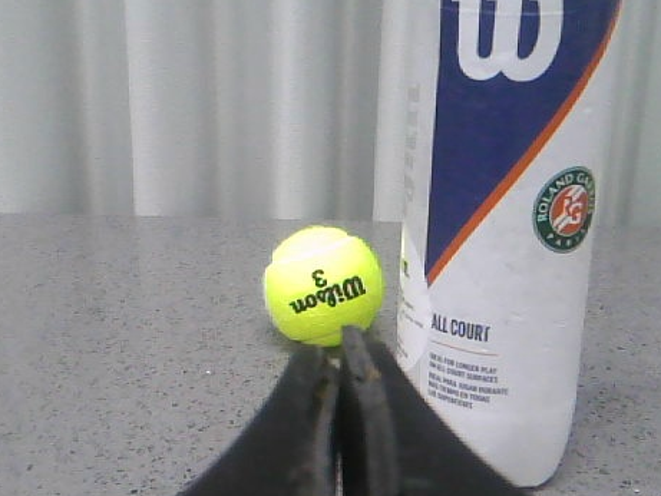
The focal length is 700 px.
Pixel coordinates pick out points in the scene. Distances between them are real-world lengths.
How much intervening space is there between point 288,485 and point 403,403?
24 millimetres

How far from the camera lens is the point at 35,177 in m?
0.682

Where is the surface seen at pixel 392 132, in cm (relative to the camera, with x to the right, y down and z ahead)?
(5.8, -10.9, 65.7)

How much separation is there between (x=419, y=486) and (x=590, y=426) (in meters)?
0.286

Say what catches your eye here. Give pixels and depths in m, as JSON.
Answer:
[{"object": "tennis can", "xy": [511, 204], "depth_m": 0.240}, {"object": "Wilson tennis ball", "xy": [323, 287], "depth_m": 0.375}]

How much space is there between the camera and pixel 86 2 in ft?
2.137

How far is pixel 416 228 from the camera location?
265 mm

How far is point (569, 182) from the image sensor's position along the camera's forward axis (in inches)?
9.45

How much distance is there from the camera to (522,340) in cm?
25.5

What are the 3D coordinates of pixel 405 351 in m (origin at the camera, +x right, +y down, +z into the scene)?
(0.030, 0.042, 0.284)

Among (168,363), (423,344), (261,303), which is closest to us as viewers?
(423,344)

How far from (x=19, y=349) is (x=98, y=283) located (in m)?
0.108

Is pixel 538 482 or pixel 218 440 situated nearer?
pixel 538 482

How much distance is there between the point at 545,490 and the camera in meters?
0.284

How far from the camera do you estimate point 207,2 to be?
64.9 cm

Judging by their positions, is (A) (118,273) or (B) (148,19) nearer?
(A) (118,273)

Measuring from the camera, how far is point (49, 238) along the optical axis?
0.609 metres

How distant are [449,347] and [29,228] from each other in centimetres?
49.3
